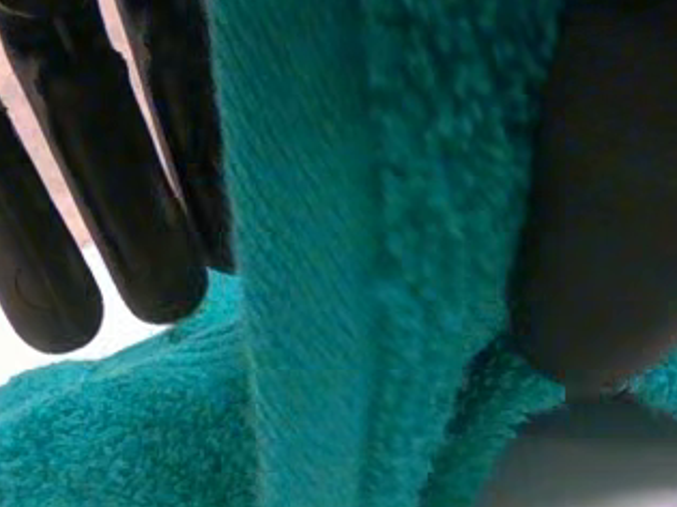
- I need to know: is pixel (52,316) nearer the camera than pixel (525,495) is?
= yes
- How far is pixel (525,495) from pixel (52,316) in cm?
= 10.5
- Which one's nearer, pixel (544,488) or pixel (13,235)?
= pixel (13,235)
